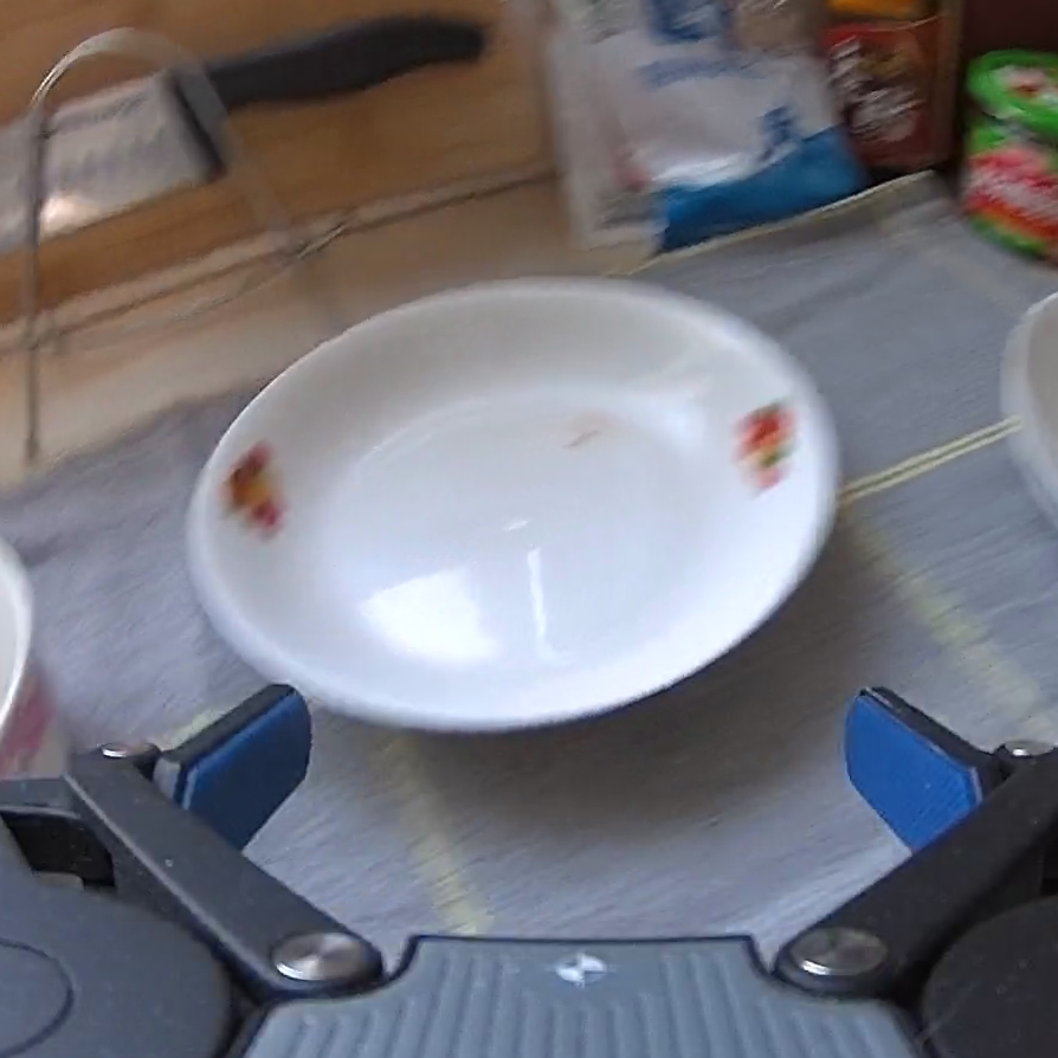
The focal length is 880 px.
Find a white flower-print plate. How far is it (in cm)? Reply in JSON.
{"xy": [513, 496], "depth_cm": 28.0}
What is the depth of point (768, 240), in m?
0.395
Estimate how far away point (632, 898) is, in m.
0.184
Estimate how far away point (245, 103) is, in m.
0.303
